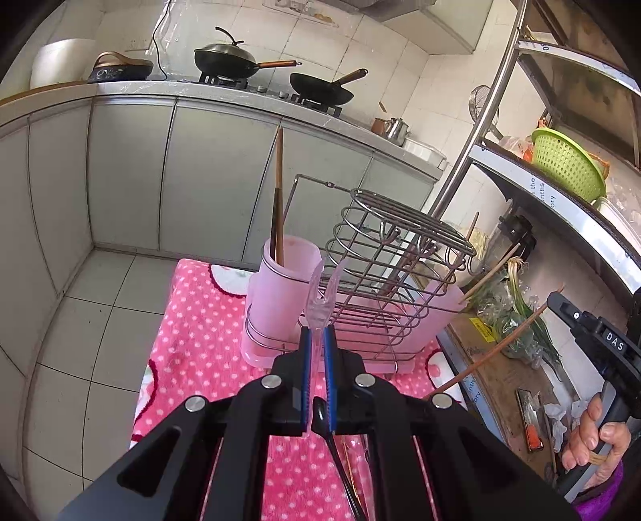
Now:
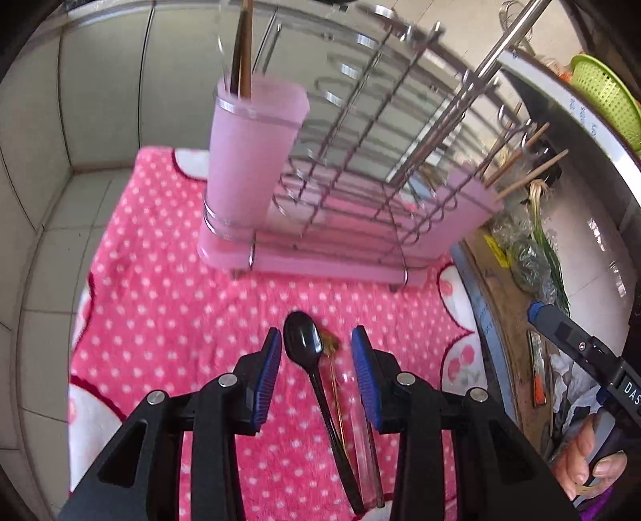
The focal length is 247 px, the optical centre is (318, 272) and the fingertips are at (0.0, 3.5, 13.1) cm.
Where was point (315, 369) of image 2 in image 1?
[330, 437]
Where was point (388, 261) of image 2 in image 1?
[382, 357]
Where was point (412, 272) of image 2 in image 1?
[401, 363]
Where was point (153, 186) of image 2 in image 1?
[197, 297]
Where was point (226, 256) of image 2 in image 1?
[262, 358]
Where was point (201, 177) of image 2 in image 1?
[236, 293]
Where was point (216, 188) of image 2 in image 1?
[259, 314]
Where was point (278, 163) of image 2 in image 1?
[301, 301]
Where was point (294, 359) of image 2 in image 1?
[314, 430]
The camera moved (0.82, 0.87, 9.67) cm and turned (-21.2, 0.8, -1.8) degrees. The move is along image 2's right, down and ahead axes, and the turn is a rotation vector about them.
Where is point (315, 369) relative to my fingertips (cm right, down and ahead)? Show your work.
Match in image 1: (330, 437)
Lens distortion: too large to triangulate
Depth by eye ≈ 20.8 cm
Right of the camera ≈ -0.3 cm
Down from the camera ≈ 8.7 cm
Offset = (right, down, depth) - fingertips = (-0.3, 8.7, 20.8) - (0.0, 3.5, 13.1) = (-0.3, 5.2, 7.7) cm
Between the fingers? no
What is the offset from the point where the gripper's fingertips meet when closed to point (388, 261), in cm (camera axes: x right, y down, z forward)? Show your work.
Match in image 1: (382, 357)
Lens distortion: too large to triangulate
Depth by eye ≈ 27.1 cm
Right of the camera ≈ 7.9 cm
Down from the camera ≈ -1.2 cm
Offset = (right, down, depth) - fingertips = (7.9, -1.2, 27.1) - (0.0, 3.5, 13.1) = (7.9, -4.7, 14.0) cm
Between the fingers? no
